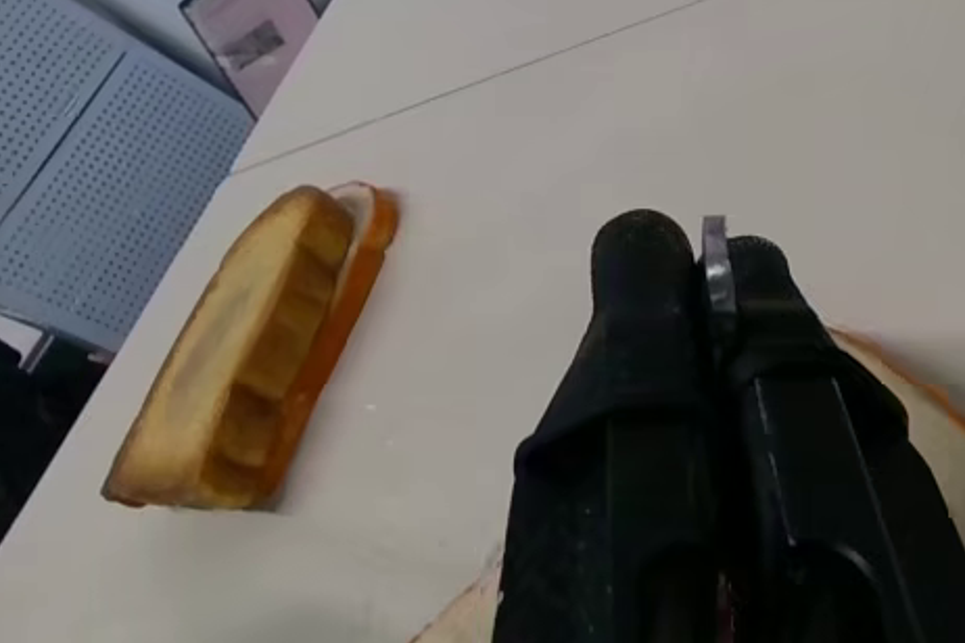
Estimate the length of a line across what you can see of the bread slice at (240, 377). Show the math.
True span: about 12.6 cm
Opposite edges: (182, 504), (326, 194)
Apparent span = sqrt((326 - 182)^2 + (504 - 194)^2) = 342 px
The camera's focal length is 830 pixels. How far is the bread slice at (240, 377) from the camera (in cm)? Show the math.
Depth = focal length * true span / apparent span = 830 * 12.6 / 342 = 30.6 cm
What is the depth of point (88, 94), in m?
1.32
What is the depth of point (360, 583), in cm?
23.0
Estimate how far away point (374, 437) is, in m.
0.27
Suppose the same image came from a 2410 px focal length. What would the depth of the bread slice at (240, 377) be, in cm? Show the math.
Depth = focal length * true span / apparent span = 2410 * 12.6 / 342 = 88.8 cm
